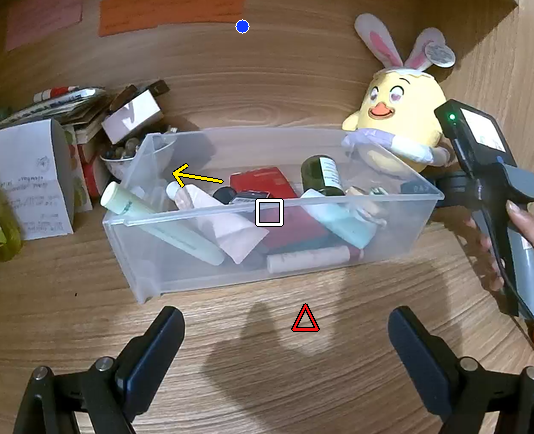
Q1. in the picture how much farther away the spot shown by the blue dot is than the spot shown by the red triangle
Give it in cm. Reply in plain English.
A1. Estimated 12.7 centimetres.

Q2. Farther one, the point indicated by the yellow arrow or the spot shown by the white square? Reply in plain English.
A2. That would be the point indicated by the yellow arrow.

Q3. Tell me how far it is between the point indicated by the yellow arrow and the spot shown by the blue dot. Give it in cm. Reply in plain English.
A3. Best guess: 23.5 centimetres.

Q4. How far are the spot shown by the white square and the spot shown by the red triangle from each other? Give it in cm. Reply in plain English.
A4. approx 8.1 centimetres

